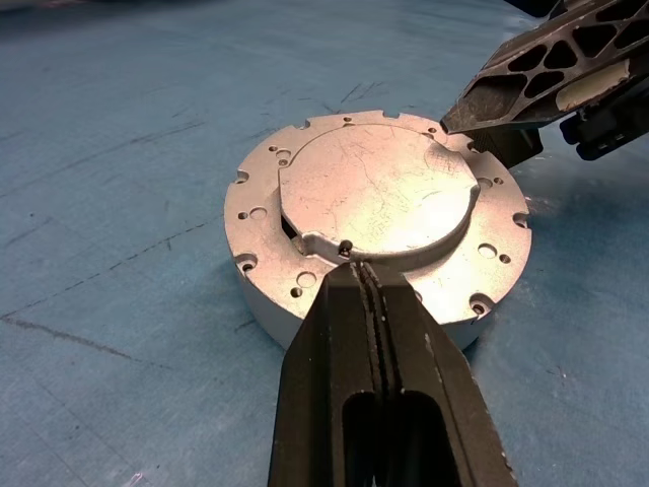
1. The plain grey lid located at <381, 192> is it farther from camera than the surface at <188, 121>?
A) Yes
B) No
B
